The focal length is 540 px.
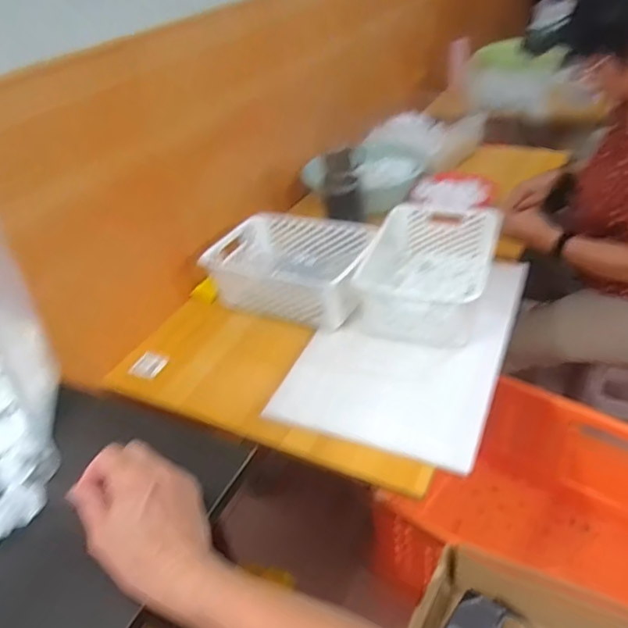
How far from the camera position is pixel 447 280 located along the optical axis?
3.377 feet

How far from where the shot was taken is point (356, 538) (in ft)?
3.42

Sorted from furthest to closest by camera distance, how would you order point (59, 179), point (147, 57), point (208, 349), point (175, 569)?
point (208, 349) > point (147, 57) > point (59, 179) > point (175, 569)

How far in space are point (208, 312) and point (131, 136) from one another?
0.35m

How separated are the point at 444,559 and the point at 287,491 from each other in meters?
0.38

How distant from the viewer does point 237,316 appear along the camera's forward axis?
1.03 m

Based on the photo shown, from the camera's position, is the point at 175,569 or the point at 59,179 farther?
the point at 59,179

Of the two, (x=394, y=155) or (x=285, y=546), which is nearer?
(x=285, y=546)

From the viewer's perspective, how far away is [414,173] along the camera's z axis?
4.352 feet

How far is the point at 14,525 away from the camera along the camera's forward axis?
438 mm

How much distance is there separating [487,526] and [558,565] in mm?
153

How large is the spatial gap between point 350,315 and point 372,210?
12.85 inches

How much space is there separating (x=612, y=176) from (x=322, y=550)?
90.1cm

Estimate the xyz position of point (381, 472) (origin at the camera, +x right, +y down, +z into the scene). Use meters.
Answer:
(0.093, 0.218, 0.747)

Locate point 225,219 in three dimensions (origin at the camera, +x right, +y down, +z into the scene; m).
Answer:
(-0.205, -0.220, 1.254)

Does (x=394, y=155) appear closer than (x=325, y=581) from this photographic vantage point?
No

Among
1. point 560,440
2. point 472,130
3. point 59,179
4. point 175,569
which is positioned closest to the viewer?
point 175,569

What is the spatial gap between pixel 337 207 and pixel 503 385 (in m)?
0.53

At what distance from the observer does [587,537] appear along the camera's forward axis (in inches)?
44.02

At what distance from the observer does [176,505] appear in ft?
1.29

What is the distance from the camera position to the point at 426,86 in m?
2.04

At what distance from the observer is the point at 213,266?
3.512ft

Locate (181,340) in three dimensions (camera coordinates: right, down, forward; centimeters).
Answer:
(-24.6, 5.0, 100.5)
